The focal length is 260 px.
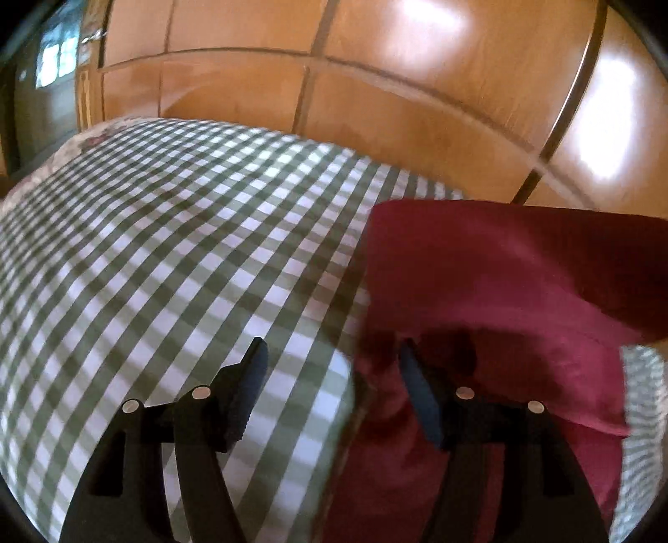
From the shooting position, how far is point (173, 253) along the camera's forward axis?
18.3 centimetres

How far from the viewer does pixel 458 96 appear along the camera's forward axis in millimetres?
274

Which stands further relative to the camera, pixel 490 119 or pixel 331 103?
pixel 331 103

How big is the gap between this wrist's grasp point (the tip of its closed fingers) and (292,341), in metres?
0.045

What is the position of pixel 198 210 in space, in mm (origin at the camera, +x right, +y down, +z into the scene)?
(-135, -63, 220)

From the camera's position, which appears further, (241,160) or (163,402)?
(241,160)

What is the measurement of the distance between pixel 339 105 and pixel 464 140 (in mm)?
208

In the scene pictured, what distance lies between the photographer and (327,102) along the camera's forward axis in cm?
34.7

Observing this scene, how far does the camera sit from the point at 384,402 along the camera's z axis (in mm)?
143

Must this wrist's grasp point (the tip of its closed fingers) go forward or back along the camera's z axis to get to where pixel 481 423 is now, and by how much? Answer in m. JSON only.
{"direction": "back", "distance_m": 0.074}

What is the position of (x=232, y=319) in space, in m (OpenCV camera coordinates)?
(-0.070, 0.031, 0.163)

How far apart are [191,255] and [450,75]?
40.1cm

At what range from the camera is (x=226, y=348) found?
0.489ft

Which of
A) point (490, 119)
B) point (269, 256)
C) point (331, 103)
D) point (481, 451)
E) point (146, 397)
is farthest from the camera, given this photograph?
point (331, 103)

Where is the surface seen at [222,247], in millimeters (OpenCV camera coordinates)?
(-95, -22, 200)

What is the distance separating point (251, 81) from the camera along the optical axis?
34.5cm

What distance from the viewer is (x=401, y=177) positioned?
13.41 inches

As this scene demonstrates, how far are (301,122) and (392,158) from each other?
0.170 m

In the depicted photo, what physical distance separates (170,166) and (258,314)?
9.60 inches

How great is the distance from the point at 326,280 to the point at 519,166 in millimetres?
369

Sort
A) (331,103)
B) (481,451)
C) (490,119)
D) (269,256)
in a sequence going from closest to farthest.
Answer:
(481,451)
(269,256)
(490,119)
(331,103)

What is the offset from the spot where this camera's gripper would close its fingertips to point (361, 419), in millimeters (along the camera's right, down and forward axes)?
(17, 55, 8)

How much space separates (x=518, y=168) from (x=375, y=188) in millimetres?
256

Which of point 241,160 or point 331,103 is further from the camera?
point 331,103

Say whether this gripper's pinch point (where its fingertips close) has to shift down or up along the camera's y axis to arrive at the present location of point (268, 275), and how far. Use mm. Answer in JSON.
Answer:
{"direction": "up", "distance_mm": 34}

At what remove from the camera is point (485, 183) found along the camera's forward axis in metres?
0.351

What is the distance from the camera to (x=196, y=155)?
0.914 ft
